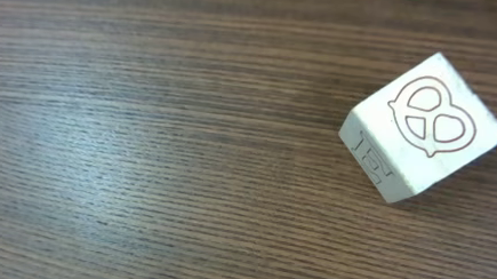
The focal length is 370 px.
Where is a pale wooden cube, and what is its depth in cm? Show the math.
Pixel: (418, 130)
Edge pixels: (390, 84), (449, 174)
Size in the image = √((449 - 390)² + (174 - 84)²) = 108 px
Real size ≈ 3.0 cm
Depth = focal length · real size / size in the image = 370 · 3.0 / 108 = 10.3 cm
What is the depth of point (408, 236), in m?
0.13
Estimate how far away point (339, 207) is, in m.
0.13
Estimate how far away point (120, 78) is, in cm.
15.7
